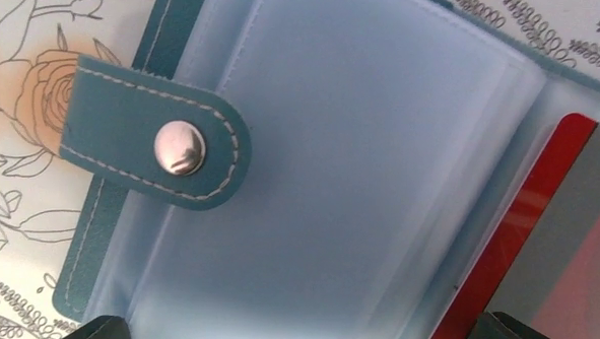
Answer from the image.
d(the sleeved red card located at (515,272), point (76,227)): 104 mm
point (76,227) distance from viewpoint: 108 mm
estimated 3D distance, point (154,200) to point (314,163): 33 mm
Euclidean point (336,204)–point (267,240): 15 mm
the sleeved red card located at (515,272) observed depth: 94 mm
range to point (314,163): 82 mm
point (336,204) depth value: 85 mm
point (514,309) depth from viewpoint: 95 mm
